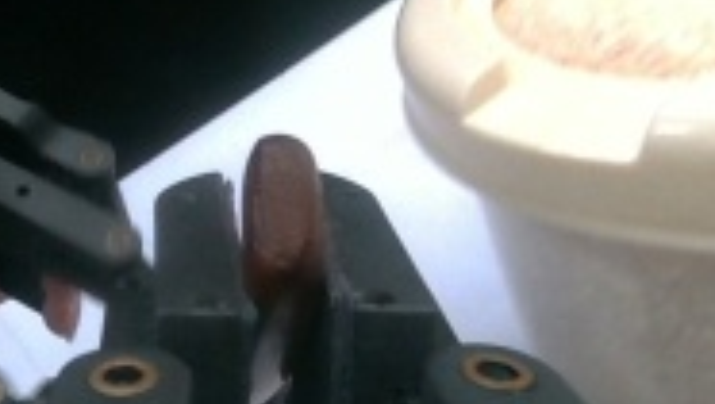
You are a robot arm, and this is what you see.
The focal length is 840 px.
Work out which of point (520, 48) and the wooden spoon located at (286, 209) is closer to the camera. The wooden spoon located at (286, 209)
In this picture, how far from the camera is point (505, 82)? 19.3 cm
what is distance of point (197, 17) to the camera 131.0 cm
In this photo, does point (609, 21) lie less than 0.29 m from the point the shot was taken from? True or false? True
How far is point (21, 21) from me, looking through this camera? 111.6 cm
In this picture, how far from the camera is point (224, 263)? 8.5 cm
